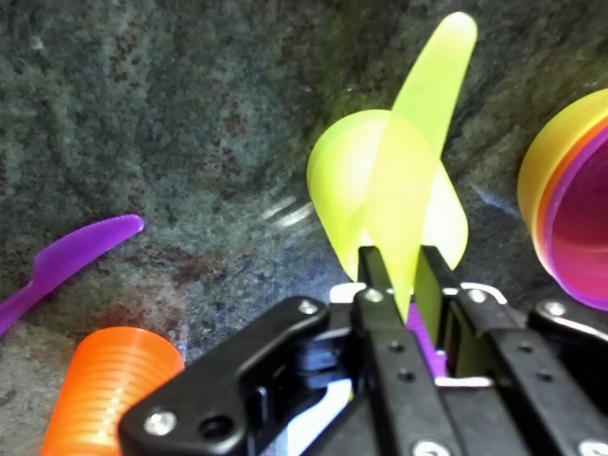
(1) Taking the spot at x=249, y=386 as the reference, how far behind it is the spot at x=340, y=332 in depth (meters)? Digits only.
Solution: 0.025
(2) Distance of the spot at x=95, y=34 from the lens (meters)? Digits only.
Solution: 0.229
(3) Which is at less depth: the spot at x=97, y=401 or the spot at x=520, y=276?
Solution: spot at x=97, y=401
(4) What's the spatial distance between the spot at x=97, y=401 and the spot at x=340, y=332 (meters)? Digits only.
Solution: 0.212
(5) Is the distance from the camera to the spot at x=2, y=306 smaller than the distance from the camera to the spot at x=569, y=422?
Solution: no
